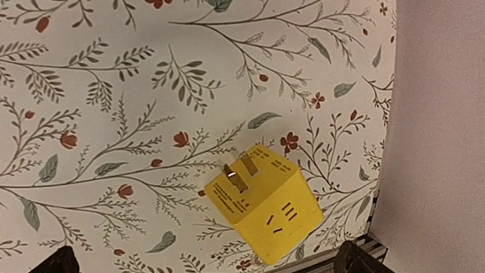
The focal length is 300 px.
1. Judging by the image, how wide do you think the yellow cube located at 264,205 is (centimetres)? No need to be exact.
6
